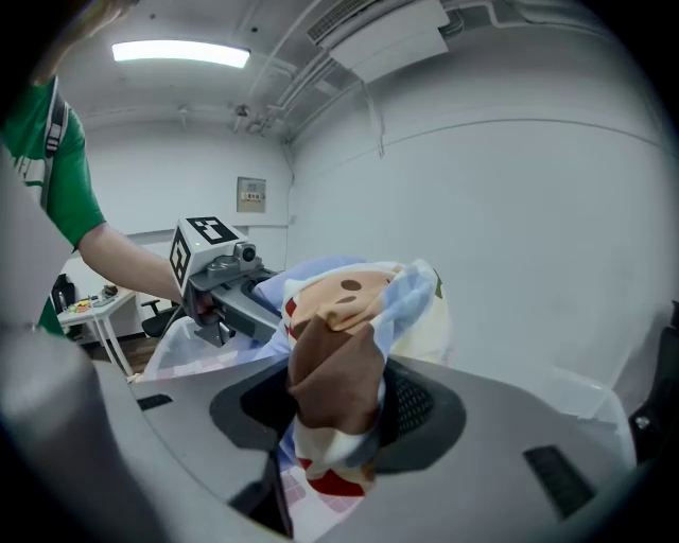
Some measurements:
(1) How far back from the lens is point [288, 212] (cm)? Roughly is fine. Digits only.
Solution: 258
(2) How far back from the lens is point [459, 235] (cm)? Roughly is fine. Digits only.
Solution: 96
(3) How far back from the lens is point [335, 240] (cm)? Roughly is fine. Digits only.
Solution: 189
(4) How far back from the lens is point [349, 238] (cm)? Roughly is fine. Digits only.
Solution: 173
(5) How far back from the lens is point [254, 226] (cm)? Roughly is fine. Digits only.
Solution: 228
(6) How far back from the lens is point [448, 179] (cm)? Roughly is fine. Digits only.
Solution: 94
